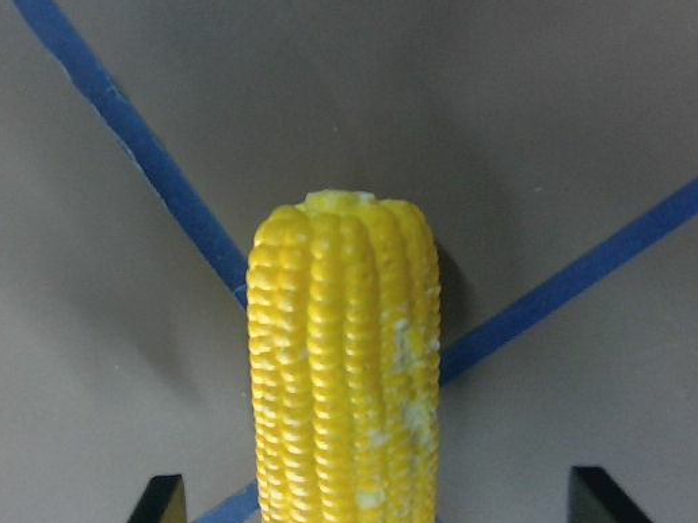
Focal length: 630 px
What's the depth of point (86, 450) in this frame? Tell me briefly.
Around 19.9 centimeters.
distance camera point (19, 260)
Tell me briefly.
Roughly 18.7 centimeters from the viewpoint.
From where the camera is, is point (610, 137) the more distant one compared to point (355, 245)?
yes
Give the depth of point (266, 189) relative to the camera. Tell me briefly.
Roughly 18.8 centimeters from the viewpoint.
